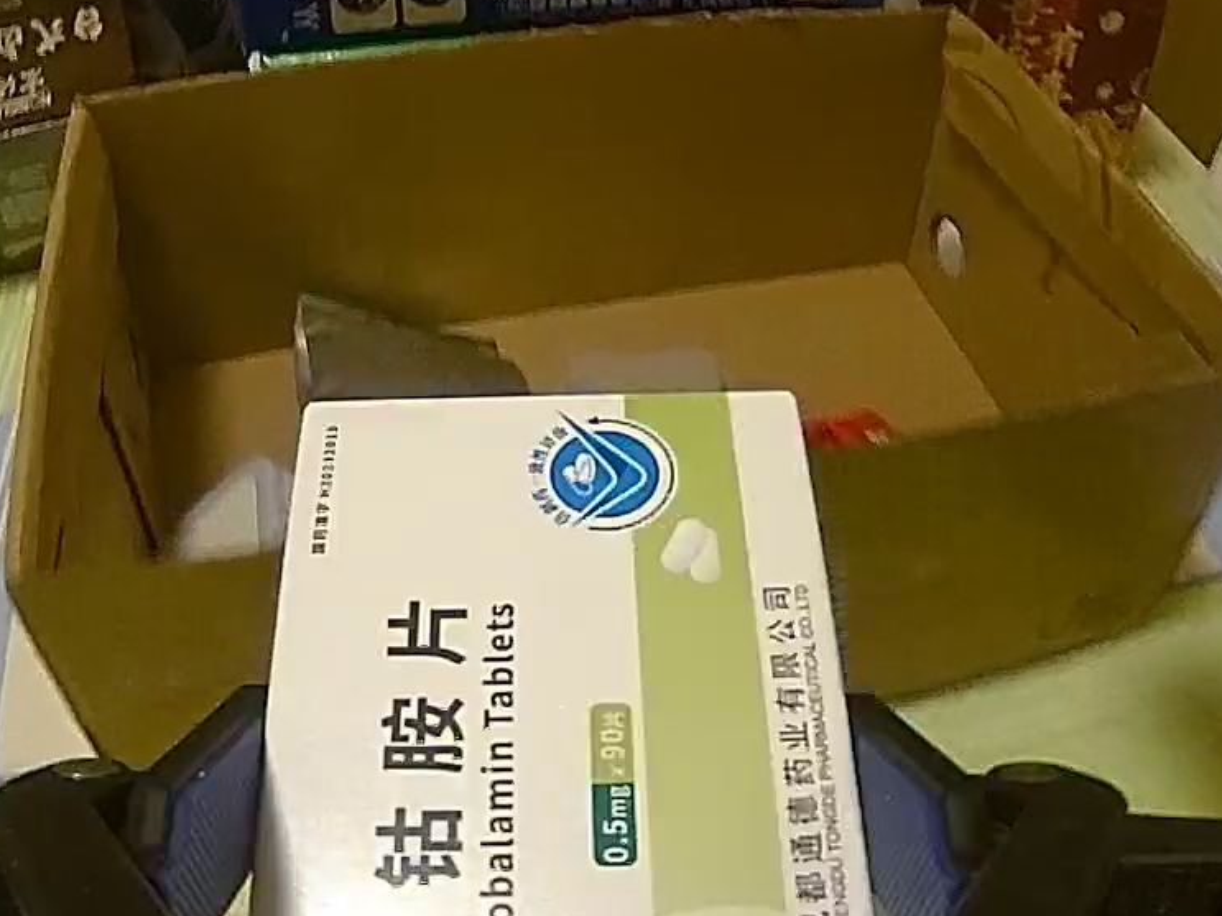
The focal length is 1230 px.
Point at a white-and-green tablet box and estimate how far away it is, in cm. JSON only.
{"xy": [556, 688], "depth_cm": 13.7}
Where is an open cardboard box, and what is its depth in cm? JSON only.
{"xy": [1066, 507], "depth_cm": 31.4}
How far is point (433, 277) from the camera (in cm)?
47.3
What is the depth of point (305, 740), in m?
0.133
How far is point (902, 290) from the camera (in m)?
0.517
